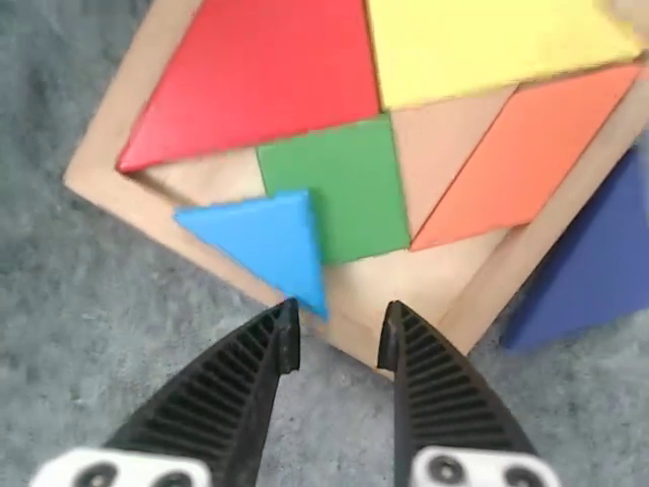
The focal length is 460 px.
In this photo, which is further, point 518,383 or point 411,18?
point 518,383

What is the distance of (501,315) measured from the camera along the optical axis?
0.147m

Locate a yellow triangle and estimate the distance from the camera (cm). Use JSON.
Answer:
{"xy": [477, 42], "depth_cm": 12.0}

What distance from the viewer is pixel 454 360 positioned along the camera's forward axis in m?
0.101

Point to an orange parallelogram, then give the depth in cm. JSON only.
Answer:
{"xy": [527, 152], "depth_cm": 12.7}

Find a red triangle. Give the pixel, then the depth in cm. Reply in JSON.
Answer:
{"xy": [275, 71], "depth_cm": 11.6}

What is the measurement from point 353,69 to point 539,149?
0.056 m

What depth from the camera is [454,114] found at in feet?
0.408

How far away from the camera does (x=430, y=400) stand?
0.091 m

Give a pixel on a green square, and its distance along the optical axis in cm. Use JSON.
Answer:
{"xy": [335, 187], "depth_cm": 12.5}

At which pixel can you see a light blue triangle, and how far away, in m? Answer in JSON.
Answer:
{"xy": [265, 238], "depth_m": 0.122}

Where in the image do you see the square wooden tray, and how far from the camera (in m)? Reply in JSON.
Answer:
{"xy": [96, 172], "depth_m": 0.119}

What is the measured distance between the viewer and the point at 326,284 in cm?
13.8

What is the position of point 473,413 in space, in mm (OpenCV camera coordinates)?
(29, 33, 88)

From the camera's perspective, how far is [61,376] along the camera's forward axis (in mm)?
142

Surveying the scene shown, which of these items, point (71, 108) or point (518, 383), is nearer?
point (71, 108)

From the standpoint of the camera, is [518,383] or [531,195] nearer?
[531,195]

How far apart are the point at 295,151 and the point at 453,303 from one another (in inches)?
2.65

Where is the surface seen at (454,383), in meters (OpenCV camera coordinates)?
(0.028, 0.030, 0.096)

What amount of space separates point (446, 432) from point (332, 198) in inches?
2.58

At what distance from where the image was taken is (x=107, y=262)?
13.5cm

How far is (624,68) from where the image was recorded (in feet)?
0.405

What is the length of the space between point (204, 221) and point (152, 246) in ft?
0.080
